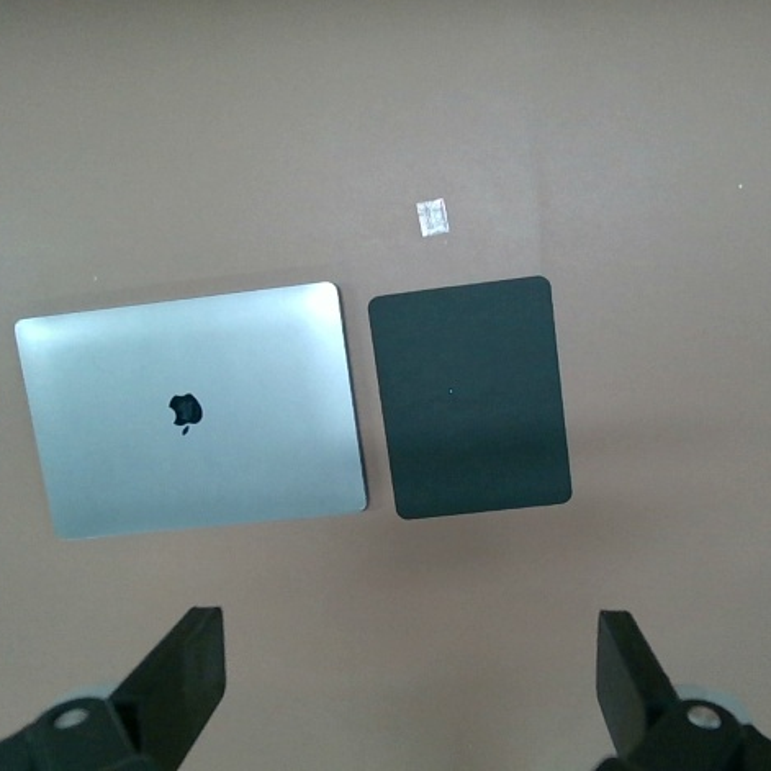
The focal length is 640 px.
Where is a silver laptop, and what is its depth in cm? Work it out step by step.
Pixel: (187, 411)
Endpoints: (34, 434), (351, 395)
Apparent span = sqrt((351 - 34)^2 + (434 - 395)^2) = 319 px
Real span: about 30.6 cm
Depth = focal length * real span / apparent span = 640 * 30.6 / 319 = 61.4 cm
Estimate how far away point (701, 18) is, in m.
0.520
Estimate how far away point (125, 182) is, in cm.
56.4
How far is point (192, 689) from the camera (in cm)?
13.3
